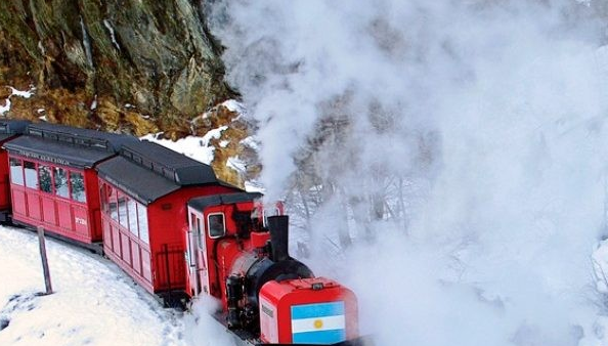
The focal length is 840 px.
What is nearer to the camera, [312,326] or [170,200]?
[312,326]

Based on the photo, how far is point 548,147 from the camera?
15.8 metres

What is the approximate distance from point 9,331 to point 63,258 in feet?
10.3

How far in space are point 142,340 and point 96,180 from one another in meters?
5.03

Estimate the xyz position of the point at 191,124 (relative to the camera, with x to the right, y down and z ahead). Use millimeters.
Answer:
(-3227, -1398, 23940)

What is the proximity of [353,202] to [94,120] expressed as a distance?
1372cm

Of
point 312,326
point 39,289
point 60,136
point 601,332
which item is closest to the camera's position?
point 312,326

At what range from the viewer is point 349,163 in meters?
15.6

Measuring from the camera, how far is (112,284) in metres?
15.7

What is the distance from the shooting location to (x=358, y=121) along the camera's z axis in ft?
47.9

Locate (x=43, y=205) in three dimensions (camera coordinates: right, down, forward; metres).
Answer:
(-6.01, 0.74, 18.95)

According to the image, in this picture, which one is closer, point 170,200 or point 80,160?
point 170,200

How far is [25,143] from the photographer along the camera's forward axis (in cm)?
1969

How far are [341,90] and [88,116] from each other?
15265 mm

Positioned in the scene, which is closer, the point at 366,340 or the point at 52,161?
the point at 366,340

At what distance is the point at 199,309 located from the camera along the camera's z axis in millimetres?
12789

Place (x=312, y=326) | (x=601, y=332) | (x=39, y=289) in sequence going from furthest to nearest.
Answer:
1. (x=39, y=289)
2. (x=601, y=332)
3. (x=312, y=326)

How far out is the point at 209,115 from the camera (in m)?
23.6

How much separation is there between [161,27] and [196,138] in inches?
135

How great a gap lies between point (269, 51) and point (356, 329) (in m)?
6.89

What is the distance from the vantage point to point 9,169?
67.4 feet

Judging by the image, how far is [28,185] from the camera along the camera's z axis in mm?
19504

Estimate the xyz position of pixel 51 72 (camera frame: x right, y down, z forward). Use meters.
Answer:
(-8.88, -3.55, 29.09)
